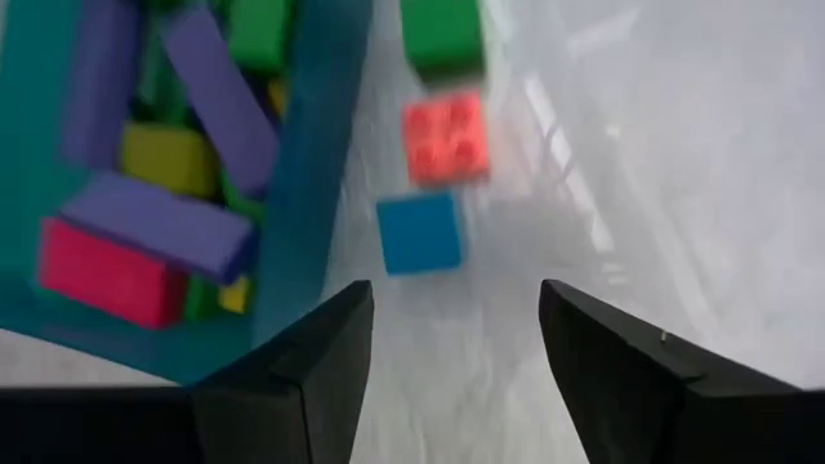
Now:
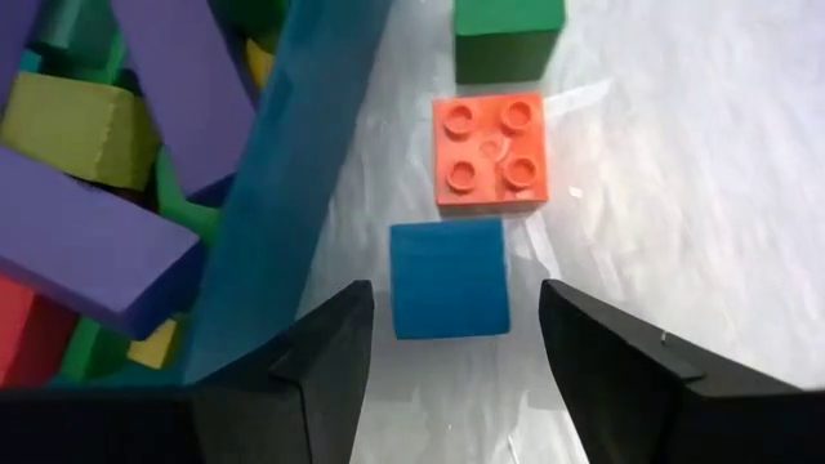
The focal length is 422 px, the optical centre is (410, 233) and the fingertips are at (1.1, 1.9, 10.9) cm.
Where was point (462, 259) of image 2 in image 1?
[424, 219]
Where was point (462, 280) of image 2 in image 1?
[426, 233]
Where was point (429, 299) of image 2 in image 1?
[407, 248]
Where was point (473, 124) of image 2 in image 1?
[429, 122]
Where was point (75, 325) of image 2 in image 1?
[188, 282]
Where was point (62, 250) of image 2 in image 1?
[175, 239]
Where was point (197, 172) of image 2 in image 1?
[248, 179]
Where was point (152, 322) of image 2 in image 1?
[232, 276]
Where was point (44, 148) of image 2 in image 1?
[150, 174]
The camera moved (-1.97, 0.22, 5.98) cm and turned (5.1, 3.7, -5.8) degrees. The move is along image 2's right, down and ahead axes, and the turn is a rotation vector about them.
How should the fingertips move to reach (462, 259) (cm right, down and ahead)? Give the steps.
Match in image 1: (424, 219)
Lens distortion: small
With the camera's turn undone = (424, 219) rotated by (-5.1, -3.7, 5.8) degrees = (396, 257)
Shift in x = 396 − 462 = -66 px
Pixels from centre = 396 − 410 = -14 px
Depth = (focal length × move right − pixels from centre × move ahead) / shift = (422 × (-1.97) − (-14) × 5.98) / (-66) = (-831.34 − (-83.72)) / (-66) = -747.62 / (-66) = 11.3 cm
Right of the camera = (x − centre x) × depth / focal length = (462 − 410) × 11.3 / 422 = 1.4 cm
Down from the camera = (y − centre y) × depth / focal length = (259 − 233) × 11.3 / 422 = 0.7 cm
From the fingertips = (right, down, depth) − fingertips = (1.4, 0.7, 11.3) − (1.1, 1.9, 10.9) = (0.3, -1.2, 0.4) cm
Would closing now pinch that exact spot? maybe
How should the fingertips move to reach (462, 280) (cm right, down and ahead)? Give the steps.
Match in image 1: (426, 233)
Lens distortion: small
With the camera's turn undone = (426, 233) rotated by (-5.1, -3.7, 5.8) degrees = (397, 271)
Shift in x = 397 − 462 = -65 px
Pixels from centre = 397 − 410 = -13 px
Depth = (focal length × move right − pixels from centre × move ahead) / shift = (422 × (-1.97) − (-13) × 5.98) / (-65) = (-831.34 − (-77.74)) / (-65) = -753.6 / (-65) = 11.6 cm
Right of the camera = (x − centre x) × depth / focal length = (462 − 410) × 11.6 / 422 = 1.4 cm
Down from the camera = (y − centre y) × depth / focal length = (280 − 233) × 11.6 / 422 = 1.3 cm
From the fingertips = (right, down, depth) − fingertips = (1.4, 1.3, 11.6) − (1.1, 1.9, 10.9) = (0.3, -0.6, 0.7) cm
Would closing now pinch that exact spot? maybe
